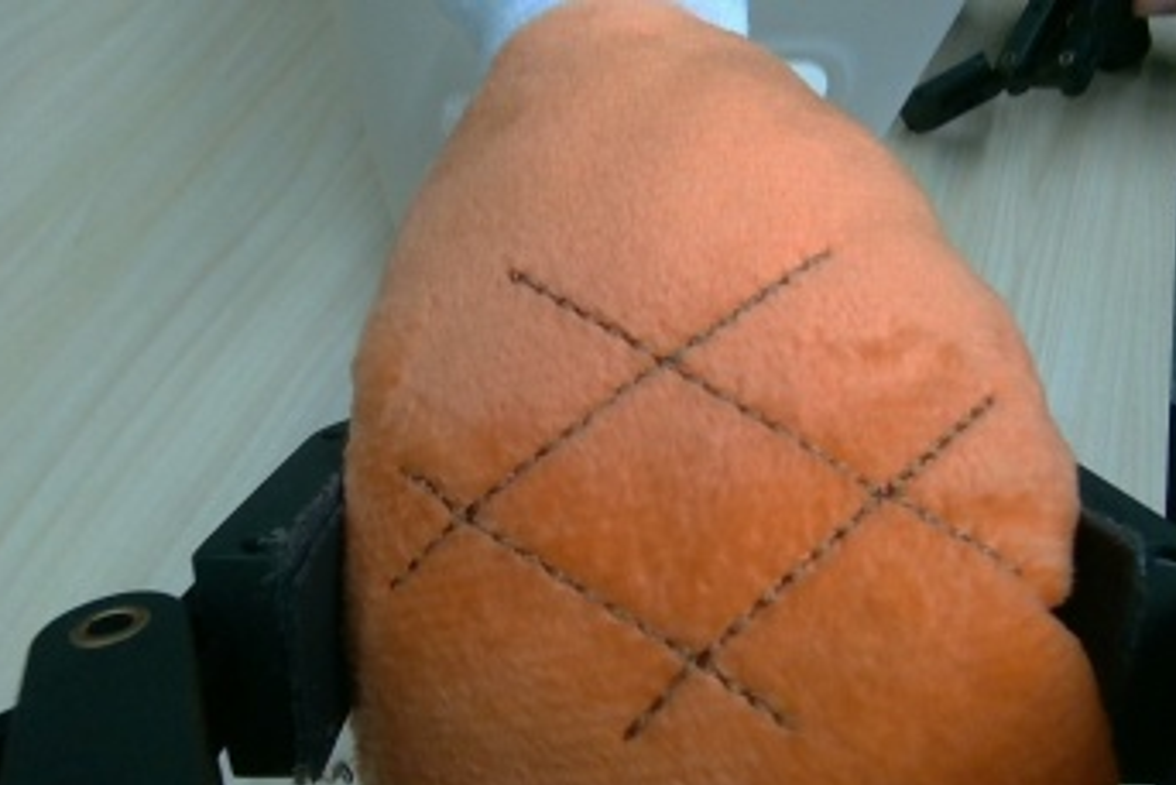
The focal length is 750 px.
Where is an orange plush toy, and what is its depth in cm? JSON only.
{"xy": [714, 505], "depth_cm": 6.0}
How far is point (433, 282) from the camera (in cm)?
7.0
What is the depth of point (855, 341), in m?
0.062
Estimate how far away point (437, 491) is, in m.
0.065
